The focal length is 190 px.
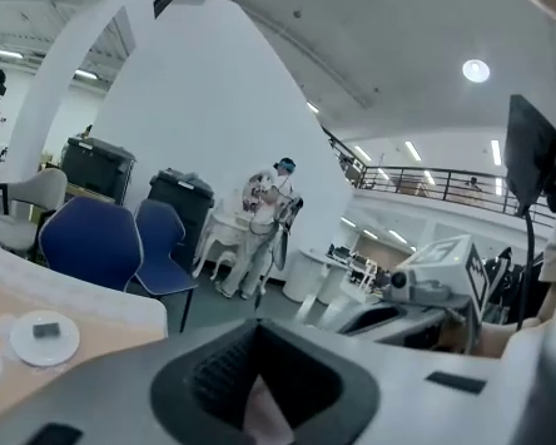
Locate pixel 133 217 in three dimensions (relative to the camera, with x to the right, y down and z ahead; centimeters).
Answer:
(-66.4, -2.6, 72.6)

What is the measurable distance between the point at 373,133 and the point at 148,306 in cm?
594.5

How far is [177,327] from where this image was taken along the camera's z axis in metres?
1.17

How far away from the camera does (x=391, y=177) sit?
4.76m

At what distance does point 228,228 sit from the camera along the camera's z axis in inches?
81.76

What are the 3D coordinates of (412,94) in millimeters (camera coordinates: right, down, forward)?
(3215, -2980, 3509)

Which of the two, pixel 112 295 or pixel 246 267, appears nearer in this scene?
pixel 112 295

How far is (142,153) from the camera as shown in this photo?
173.0cm

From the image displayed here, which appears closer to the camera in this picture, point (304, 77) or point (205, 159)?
point (205, 159)

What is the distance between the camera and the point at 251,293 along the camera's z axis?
7.087ft

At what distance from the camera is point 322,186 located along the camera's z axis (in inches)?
119.50

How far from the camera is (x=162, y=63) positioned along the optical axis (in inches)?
61.89

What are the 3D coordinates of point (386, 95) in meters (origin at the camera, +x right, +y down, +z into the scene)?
(2.876, -3.277, 4.110)

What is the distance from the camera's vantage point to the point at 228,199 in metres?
2.35

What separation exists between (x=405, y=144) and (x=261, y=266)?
533.8 cm

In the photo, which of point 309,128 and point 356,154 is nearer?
point 309,128

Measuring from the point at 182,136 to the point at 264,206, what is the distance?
4.183 feet

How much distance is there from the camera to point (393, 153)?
4953mm

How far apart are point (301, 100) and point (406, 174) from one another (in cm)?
355.9

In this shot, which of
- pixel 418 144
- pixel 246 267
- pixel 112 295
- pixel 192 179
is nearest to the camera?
pixel 112 295

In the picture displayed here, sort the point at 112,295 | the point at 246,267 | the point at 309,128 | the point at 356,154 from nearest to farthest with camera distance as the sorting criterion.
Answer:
the point at 112,295, the point at 246,267, the point at 309,128, the point at 356,154

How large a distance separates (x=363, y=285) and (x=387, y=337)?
18.412 ft

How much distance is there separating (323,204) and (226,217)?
1.68m
